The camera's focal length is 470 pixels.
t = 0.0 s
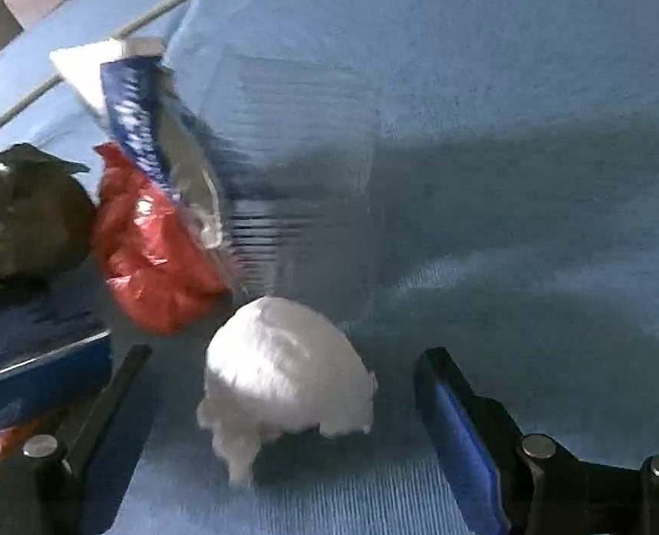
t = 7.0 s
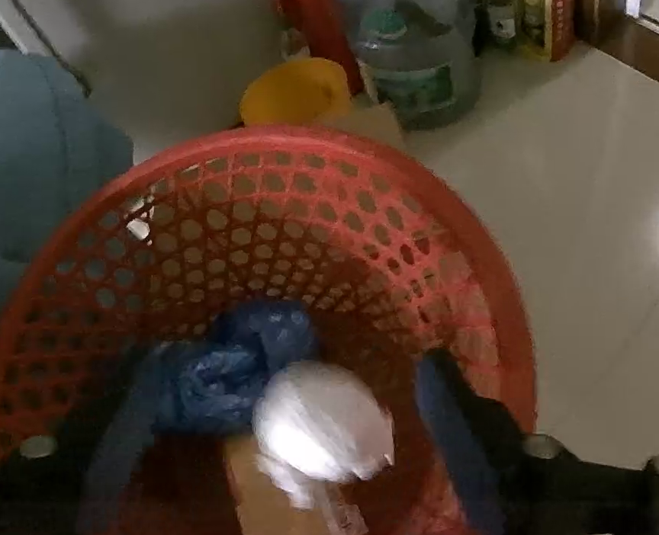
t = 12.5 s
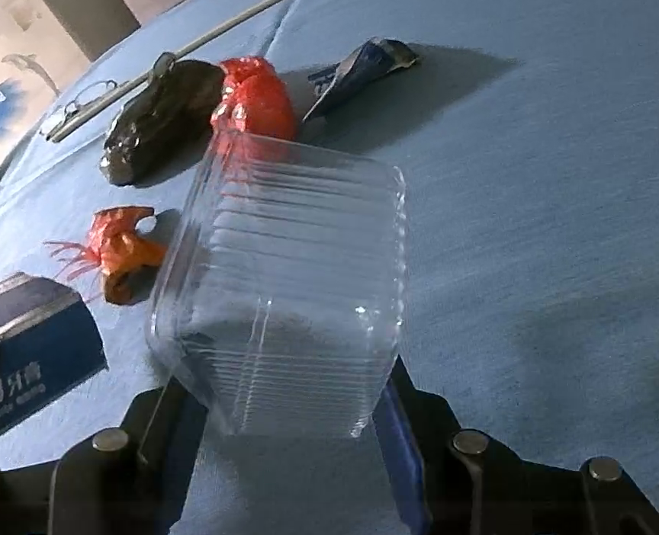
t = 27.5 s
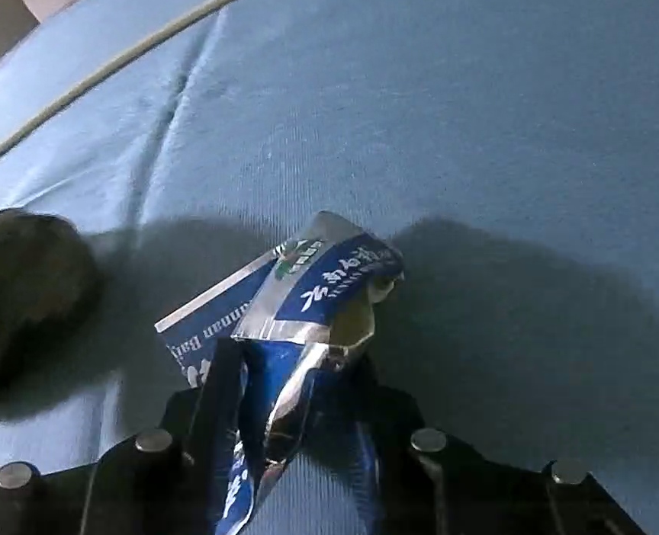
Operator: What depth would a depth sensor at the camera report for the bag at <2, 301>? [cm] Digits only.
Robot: 14.1
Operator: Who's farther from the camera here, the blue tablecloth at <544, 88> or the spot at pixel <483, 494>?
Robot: blue tablecloth at <544, 88>
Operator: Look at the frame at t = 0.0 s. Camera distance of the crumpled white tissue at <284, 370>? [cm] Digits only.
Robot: 10.6
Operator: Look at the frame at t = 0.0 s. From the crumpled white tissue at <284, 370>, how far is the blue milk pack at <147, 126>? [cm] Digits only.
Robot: 6.7
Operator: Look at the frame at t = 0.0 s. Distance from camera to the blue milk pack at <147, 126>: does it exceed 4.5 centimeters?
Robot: yes
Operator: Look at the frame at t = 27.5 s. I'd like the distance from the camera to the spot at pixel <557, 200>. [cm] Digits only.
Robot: 14.7
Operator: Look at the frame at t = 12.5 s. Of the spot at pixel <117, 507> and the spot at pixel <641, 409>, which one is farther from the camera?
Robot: spot at pixel <641, 409>
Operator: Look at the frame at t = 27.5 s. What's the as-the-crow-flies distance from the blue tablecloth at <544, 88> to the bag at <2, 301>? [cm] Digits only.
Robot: 22.8
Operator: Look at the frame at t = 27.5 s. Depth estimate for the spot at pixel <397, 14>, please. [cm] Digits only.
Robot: 22.1
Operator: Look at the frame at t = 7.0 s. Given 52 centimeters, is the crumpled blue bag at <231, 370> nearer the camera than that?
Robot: yes
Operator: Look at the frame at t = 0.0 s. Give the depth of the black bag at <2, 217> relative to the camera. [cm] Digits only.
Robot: 14.1
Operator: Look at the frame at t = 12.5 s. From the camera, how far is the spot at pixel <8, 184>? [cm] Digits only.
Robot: 48.3
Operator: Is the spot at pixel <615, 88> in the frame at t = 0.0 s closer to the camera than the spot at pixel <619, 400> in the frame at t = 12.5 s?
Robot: no
